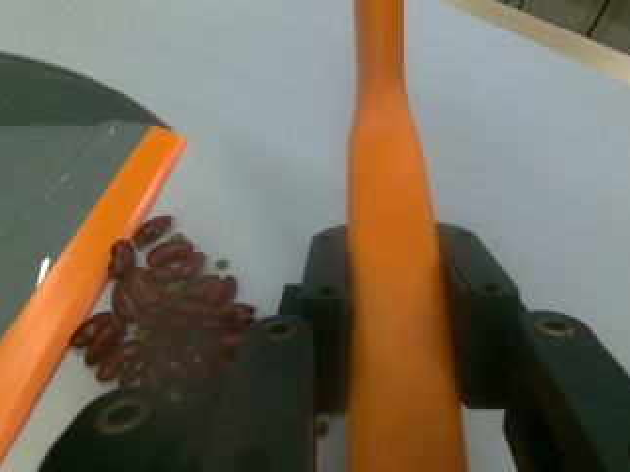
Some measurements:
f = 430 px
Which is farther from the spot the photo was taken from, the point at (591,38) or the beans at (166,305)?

The point at (591,38).

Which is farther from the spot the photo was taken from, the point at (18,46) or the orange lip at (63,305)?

The point at (18,46).

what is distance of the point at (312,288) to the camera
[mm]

About 81 millimeters.

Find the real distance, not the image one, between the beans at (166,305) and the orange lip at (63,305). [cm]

About 3.4 centimeters.

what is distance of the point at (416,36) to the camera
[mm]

About 298 millimeters.

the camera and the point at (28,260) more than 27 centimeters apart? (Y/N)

N.

